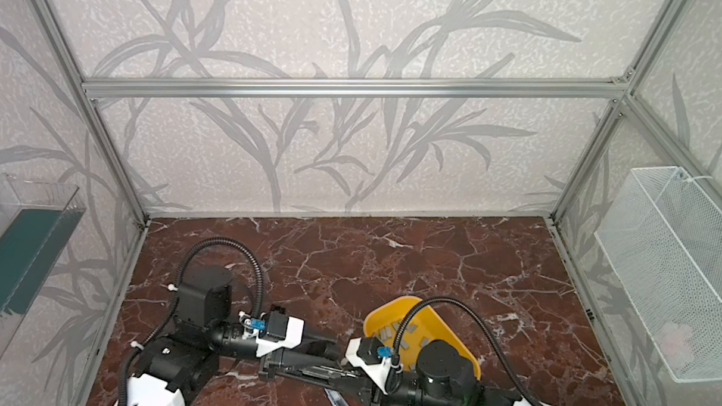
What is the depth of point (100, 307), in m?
1.080
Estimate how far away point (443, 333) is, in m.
0.943
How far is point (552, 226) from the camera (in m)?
1.256
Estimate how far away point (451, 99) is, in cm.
102.3
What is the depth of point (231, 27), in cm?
88.7
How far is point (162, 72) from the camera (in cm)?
95.4
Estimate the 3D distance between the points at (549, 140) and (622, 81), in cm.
19.4
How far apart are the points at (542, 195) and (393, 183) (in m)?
0.430
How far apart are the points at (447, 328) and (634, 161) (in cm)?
57.3
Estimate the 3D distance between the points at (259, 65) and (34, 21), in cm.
42.5
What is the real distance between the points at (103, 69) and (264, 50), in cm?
35.3
